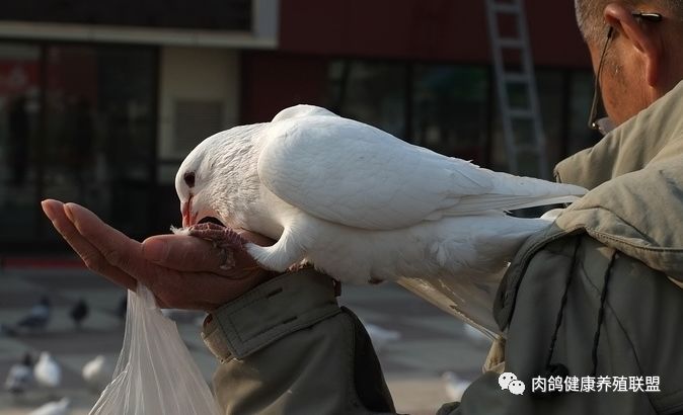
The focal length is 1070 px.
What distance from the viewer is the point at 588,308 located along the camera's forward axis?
152 centimetres

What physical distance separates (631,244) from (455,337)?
8.71 metres

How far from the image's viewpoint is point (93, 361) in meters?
7.71

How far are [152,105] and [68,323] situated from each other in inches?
190

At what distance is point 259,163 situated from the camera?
2.40m

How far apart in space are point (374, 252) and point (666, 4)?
841mm

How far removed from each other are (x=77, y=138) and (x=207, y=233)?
12.5 meters

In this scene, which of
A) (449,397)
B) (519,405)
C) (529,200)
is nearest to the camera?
(519,405)

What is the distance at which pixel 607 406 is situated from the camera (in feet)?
4.85

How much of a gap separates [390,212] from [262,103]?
11972mm

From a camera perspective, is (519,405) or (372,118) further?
(372,118)

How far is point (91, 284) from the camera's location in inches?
496

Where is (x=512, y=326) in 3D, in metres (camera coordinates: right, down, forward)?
(0.25, 0.18, 1.58)

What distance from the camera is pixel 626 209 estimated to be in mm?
1548

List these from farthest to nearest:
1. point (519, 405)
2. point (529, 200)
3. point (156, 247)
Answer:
point (529, 200)
point (156, 247)
point (519, 405)

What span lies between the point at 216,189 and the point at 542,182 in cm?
80

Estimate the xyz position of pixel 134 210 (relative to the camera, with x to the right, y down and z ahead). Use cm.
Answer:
(-281, 3, 1444)

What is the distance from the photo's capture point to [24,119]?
45.4 ft

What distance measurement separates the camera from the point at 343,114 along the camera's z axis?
15016 mm

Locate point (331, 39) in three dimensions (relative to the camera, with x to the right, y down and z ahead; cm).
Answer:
(-13, -222, 1412)

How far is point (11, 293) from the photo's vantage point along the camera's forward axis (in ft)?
38.4

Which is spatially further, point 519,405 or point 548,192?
point 548,192

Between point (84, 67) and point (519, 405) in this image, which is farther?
point (84, 67)
